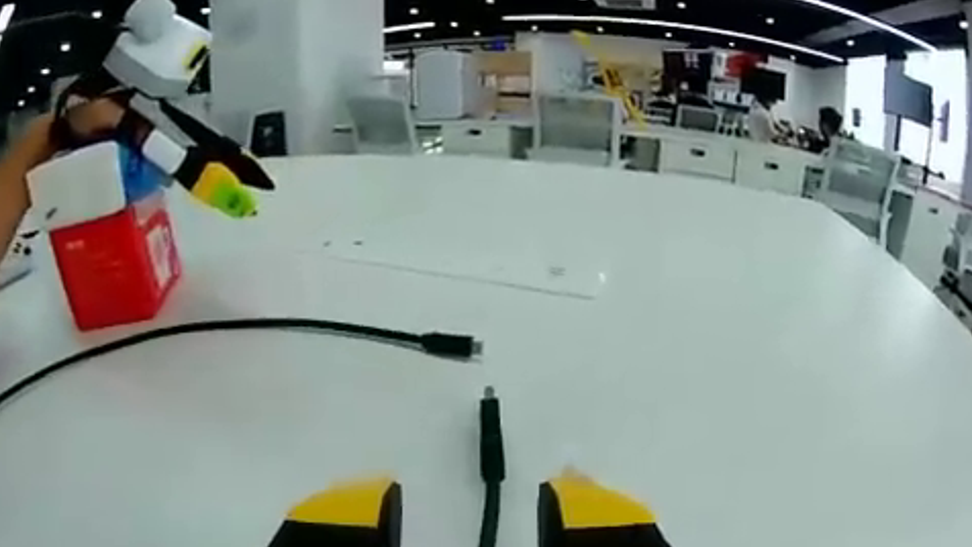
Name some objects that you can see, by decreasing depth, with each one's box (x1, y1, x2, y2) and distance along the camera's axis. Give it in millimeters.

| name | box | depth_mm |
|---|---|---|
| black monitor | [741, 65, 786, 102] | 3567 |
| office chair | [676, 104, 721, 133] | 3183 |
| office chair | [347, 94, 419, 155] | 2314 |
| white cabinet | [439, 120, 513, 157] | 2235 |
| office chair | [529, 94, 623, 167] | 2048 |
| white cabinet | [658, 135, 737, 182] | 1787 |
| white cabinet | [735, 143, 817, 196] | 1686 |

